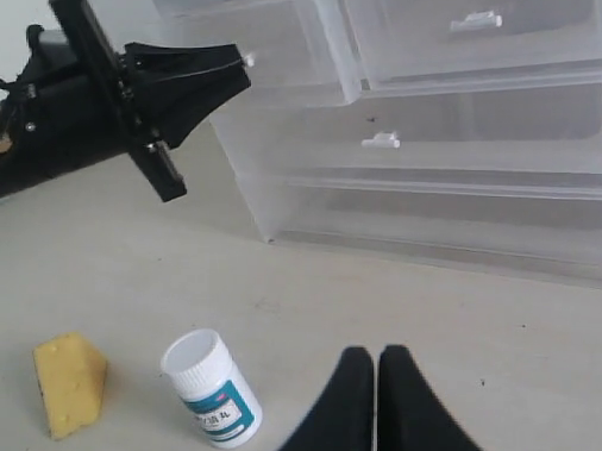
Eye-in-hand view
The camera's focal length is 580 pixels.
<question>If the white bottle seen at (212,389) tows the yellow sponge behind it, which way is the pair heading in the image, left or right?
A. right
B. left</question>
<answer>A. right</answer>
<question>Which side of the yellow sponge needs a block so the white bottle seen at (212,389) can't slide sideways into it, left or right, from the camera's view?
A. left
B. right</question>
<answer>B. right</answer>
